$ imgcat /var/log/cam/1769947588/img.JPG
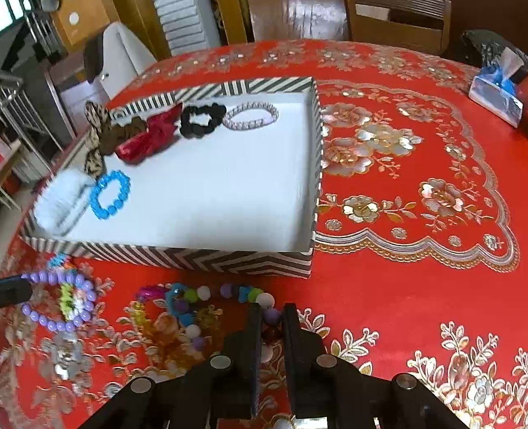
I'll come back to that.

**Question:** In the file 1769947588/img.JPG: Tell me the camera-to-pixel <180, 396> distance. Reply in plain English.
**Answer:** The estimated depth of pixel <180, 396> from the camera is 5.7cm.

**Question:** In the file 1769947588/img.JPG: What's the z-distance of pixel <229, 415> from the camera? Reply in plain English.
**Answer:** The z-distance from the camera to pixel <229, 415> is 6.0cm.

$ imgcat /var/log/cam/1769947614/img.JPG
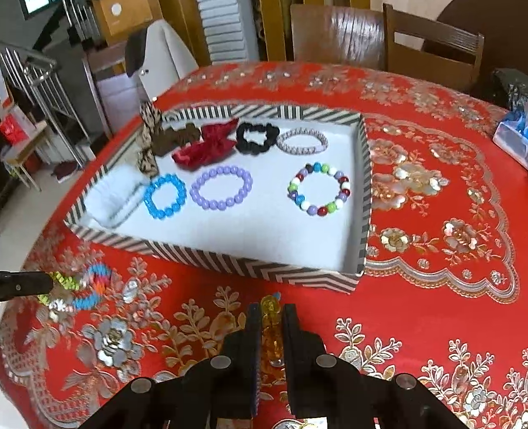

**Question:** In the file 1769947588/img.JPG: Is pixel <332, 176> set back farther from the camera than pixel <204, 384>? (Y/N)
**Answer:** Y

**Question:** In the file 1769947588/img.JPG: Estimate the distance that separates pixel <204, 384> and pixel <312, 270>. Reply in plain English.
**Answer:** The Euclidean distance from pixel <204, 384> to pixel <312, 270> measures 11.8cm.

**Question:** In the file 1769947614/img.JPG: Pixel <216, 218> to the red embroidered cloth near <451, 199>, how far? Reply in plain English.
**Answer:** The direct distance between pixel <216, 218> and the red embroidered cloth near <451, 199> works out to 26.7cm.

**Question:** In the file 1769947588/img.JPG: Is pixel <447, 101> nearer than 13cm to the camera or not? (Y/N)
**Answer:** N

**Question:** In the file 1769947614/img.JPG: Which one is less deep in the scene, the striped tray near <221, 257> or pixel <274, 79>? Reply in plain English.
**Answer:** Of the striped tray near <221, 257> and pixel <274, 79>, the lower depth value goes to the striped tray near <221, 257>.

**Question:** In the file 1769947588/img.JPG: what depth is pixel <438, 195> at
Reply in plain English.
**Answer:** The depth of pixel <438, 195> is 19.2cm.

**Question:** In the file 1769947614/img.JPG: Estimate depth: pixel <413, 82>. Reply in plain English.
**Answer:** Looking through the camera, pixel <413, 82> is about 46.6cm away.

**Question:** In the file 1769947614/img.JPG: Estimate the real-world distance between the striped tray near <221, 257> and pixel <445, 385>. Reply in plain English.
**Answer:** The striped tray near <221, 257> and pixel <445, 385> sit about 20.9cm from each other.

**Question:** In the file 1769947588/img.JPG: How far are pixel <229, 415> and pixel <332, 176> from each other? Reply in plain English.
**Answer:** The vector from pixel <229, 415> to pixel <332, 176> has a length of 19.6cm.

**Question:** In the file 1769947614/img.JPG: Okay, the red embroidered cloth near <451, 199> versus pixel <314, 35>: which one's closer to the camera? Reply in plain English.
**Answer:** When the red embroidered cloth near <451, 199> and pixel <314, 35> are compared by distance to the camera, the closer is the red embroidered cloth near <451, 199>.

